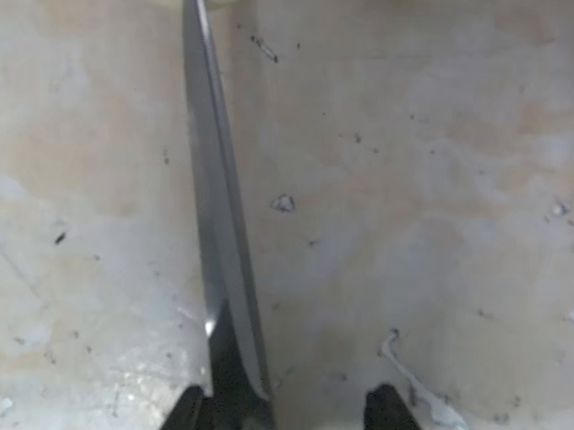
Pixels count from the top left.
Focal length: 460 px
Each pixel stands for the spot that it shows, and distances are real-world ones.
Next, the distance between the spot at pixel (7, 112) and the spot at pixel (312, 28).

2.6 inches

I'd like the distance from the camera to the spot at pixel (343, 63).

3.6 inches

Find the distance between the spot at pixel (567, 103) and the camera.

3.7 inches

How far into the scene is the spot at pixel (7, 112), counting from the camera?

3.6 inches

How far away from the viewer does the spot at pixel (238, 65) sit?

3.6 inches

